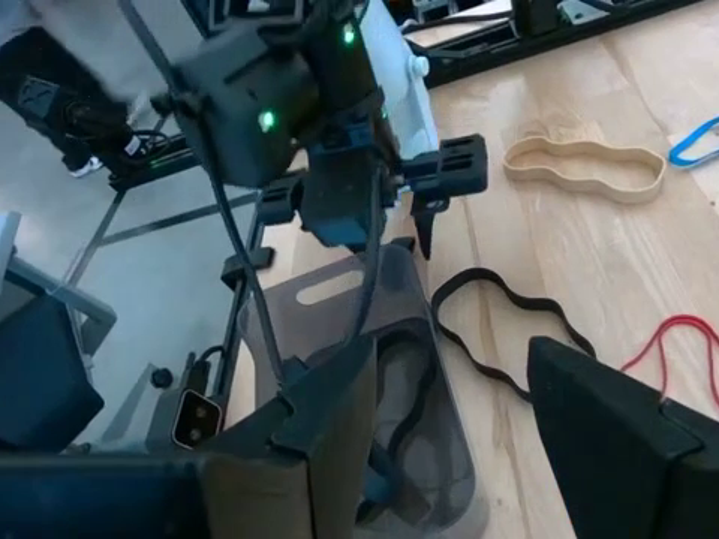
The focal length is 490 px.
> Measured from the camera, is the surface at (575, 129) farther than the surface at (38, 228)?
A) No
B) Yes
A) No
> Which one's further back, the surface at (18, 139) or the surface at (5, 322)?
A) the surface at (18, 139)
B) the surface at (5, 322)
A) the surface at (18, 139)
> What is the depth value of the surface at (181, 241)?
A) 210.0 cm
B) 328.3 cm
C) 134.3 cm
A) 210.0 cm
